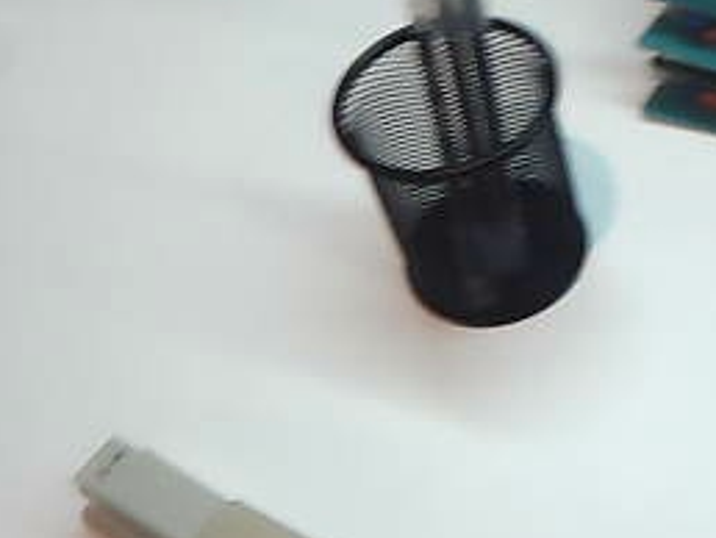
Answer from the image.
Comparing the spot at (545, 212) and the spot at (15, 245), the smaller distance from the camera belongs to the spot at (545, 212).
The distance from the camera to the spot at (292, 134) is 64 centimeters.
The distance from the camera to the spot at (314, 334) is 56 centimeters.
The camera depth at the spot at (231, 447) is 53 centimeters.
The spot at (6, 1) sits 79 centimeters from the camera.
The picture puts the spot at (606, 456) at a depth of 48 centimeters.
